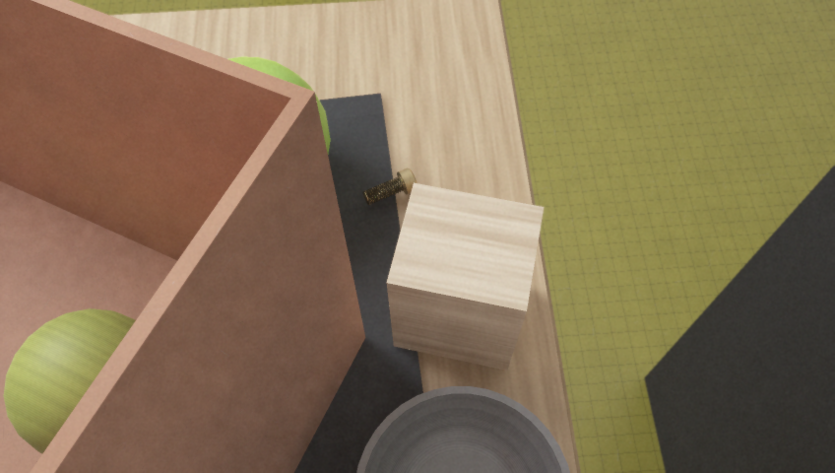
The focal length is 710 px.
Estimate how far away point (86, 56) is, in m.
0.203
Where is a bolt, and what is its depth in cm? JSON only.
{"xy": [391, 187], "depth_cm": 35.1}
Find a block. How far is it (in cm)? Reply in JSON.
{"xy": [463, 275], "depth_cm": 26.2}
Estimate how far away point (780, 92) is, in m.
1.507
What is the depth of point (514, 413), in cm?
28.1
